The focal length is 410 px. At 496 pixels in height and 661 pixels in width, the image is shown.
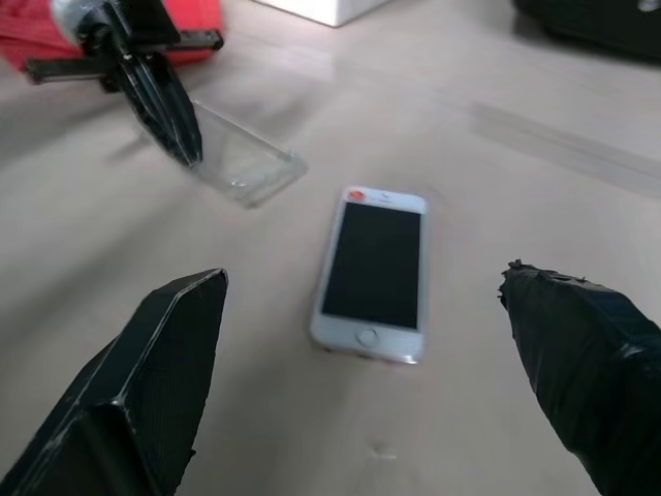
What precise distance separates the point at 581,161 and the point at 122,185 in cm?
33.1

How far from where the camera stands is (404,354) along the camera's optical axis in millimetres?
189

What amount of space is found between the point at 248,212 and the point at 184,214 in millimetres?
39

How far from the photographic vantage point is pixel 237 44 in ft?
1.342

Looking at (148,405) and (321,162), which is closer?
(148,405)

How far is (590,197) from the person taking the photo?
27.8cm

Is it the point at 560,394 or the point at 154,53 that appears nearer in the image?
the point at 560,394

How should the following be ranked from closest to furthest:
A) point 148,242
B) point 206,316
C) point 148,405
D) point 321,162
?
point 148,405, point 206,316, point 148,242, point 321,162

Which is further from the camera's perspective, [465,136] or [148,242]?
[465,136]

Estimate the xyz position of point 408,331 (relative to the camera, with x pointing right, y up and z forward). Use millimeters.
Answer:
(40, -40, 197)

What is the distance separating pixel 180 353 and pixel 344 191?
21.1 cm

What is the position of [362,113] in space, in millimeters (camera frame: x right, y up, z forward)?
(31, 112, 338)

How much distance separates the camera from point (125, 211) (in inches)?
9.85

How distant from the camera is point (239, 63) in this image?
1.258ft

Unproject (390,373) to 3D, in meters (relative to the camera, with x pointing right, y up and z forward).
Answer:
(0.030, -0.058, 0.187)

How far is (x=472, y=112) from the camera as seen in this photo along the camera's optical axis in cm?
34.7

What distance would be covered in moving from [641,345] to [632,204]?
0.894 ft

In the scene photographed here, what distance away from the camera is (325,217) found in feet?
0.837

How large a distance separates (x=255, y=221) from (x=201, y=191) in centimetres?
4.6

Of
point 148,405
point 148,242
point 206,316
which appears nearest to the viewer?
point 148,405

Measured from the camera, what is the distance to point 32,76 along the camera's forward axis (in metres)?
0.252

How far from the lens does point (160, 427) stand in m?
0.066

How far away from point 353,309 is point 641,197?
0.753ft
